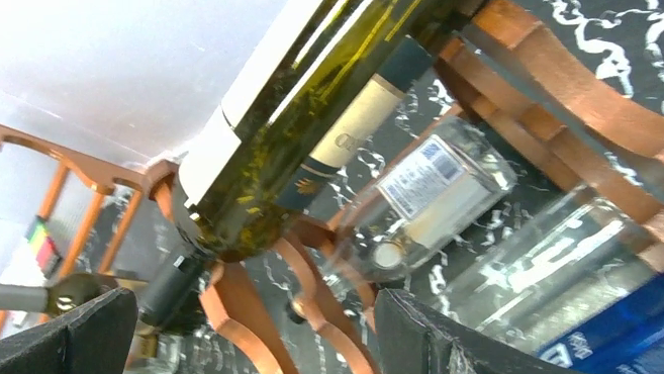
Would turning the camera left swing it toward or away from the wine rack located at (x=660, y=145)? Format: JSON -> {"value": "away from"}
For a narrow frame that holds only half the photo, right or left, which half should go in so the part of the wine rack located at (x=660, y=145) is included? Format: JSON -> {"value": "right"}
